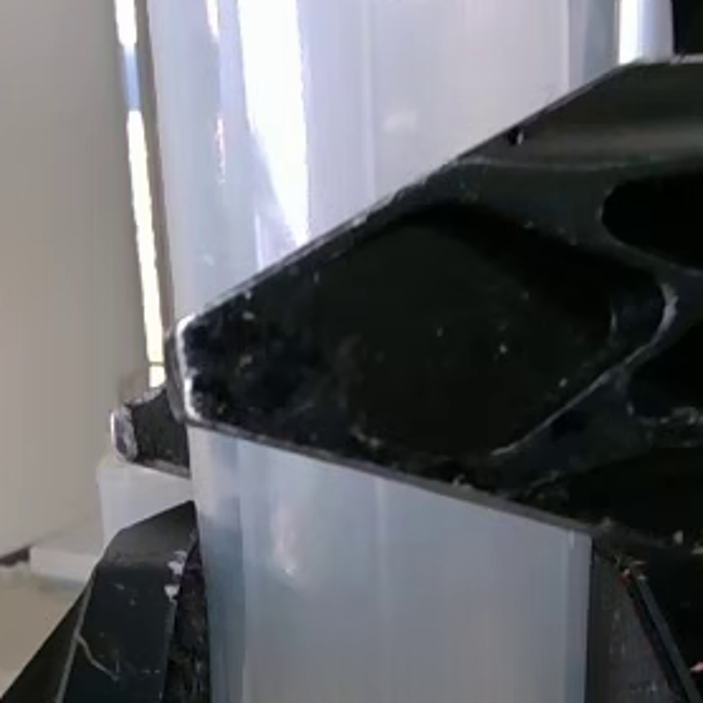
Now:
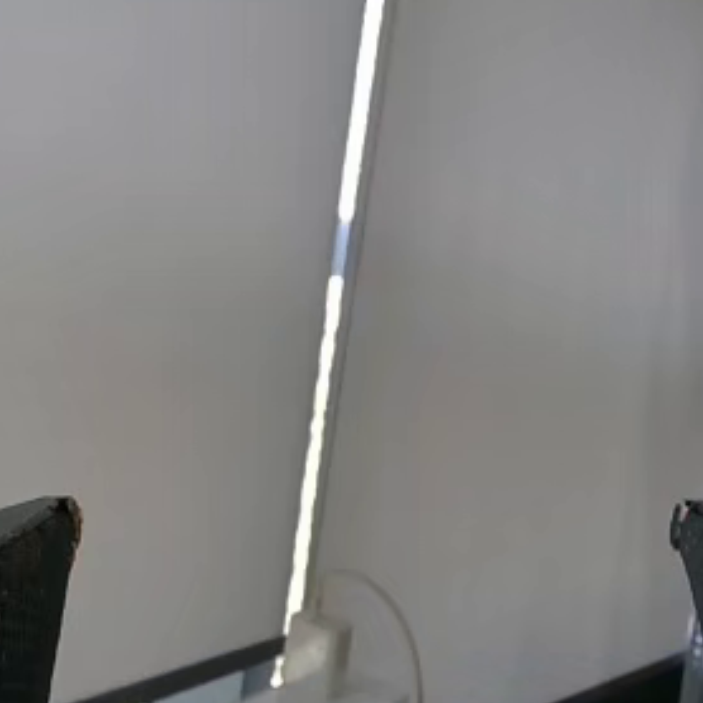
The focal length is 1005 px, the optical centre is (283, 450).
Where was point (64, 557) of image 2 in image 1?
on the gripper
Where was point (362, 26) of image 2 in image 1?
out of view
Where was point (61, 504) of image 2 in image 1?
on the gripper
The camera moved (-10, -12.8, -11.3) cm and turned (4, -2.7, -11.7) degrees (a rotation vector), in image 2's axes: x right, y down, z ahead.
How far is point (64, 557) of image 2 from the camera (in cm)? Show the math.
Match in image 1: it moves with the camera, so can't triangulate
Estimated depth ~ 10.2 cm
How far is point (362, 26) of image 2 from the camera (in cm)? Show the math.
Match in image 1: out of view, so can't triangulate
Estimated depth ~ 115.1 cm
